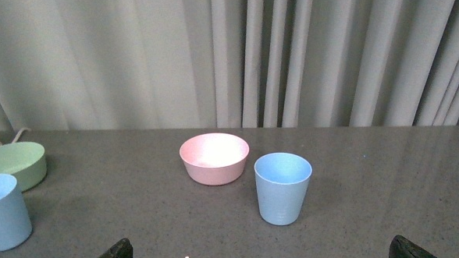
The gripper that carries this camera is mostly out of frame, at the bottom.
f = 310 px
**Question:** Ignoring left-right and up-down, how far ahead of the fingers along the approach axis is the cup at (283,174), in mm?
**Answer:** About 321 mm along the axis.

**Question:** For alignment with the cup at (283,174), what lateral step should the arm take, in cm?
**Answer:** Best guess: 6.3 cm right.

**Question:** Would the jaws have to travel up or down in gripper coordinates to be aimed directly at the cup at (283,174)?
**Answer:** Go down.

